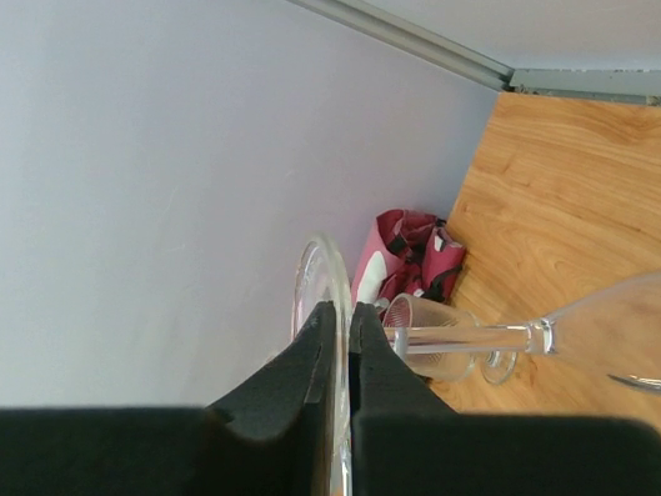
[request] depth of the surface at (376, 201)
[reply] ~0.750 m
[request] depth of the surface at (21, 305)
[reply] ~0.729 m
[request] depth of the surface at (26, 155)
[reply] ~0.671 m
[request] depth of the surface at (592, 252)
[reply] ~0.424 m
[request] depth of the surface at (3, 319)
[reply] ~0.731 m
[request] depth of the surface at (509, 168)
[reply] ~0.592 m
